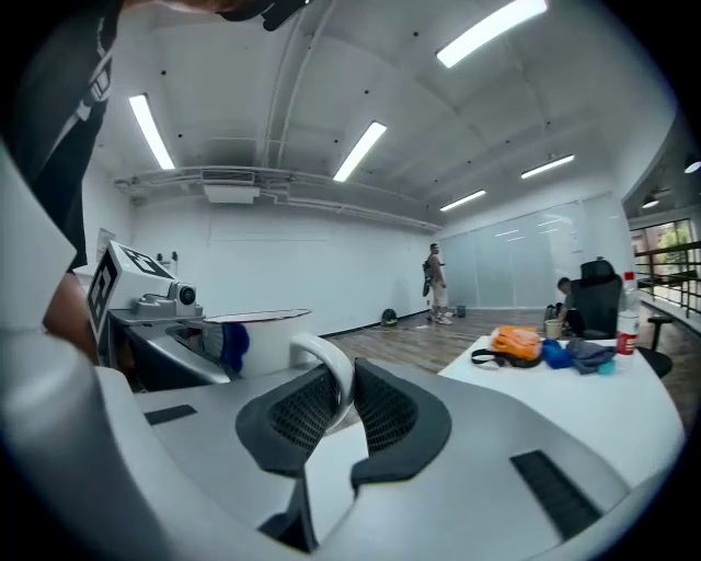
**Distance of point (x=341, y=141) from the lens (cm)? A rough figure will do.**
261 centimeters

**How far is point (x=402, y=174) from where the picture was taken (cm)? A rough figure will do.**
374 centimeters

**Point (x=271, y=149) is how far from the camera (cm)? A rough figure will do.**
233 centimeters

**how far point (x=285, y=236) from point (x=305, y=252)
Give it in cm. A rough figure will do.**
54 centimeters

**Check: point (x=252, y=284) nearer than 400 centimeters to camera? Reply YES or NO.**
YES

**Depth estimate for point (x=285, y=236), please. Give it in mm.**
3293 millimeters

